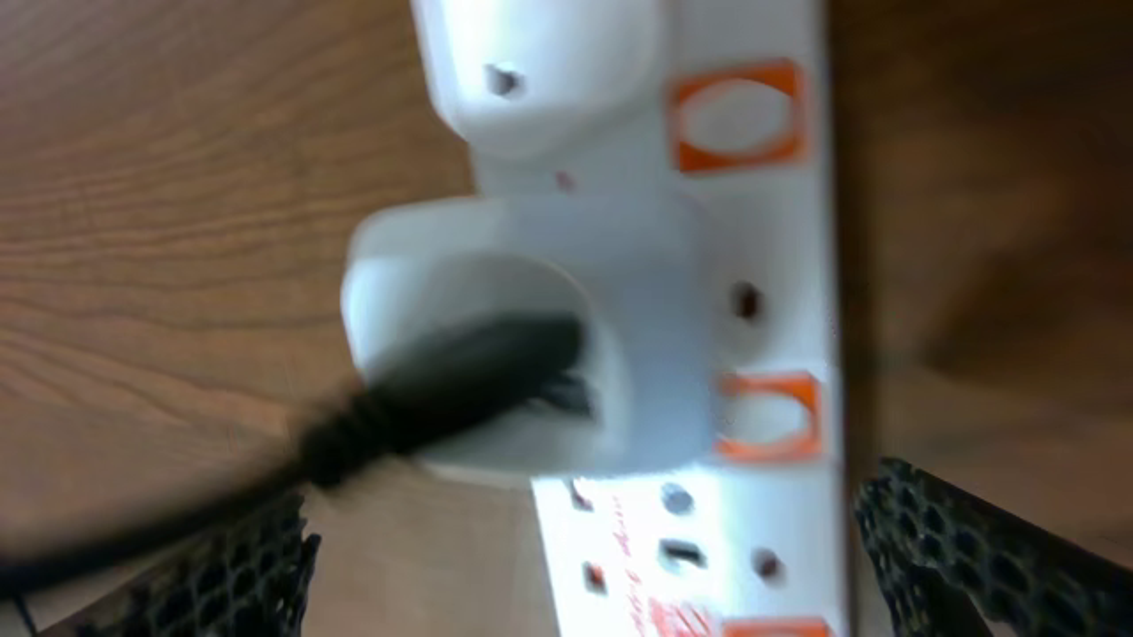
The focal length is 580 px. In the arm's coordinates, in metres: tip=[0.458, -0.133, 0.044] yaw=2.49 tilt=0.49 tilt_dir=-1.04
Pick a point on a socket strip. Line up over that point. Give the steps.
Socket strip: at (698, 551)
Where the gripper would land: (661, 407)
Error right in the picture ≈ 0.017 m
Error up in the picture ≈ -0.020 m
Picture right, in the arm's axes = (cos(yaw), sin(yaw)) = (cos(2.49), sin(2.49)) = (-0.795, 0.606)
Picture up, in the arm's axes = (-sin(yaw), cos(yaw)) = (-0.606, -0.795)
Move = error right × picture right + error up × picture up = 0.017 × (-0.795, 0.606) + (-0.020) × (-0.606, -0.795) = (-0.001, 0.026) m
New position = tip + move = (0.458, -0.133) + (-0.001, 0.026) = (0.457, -0.107) m
Distance to move = √((-0.001)² + 0.026²) = 0.026 m
Lined up already (within 0.02 m)? 0.026 ≥ 0.02, so no
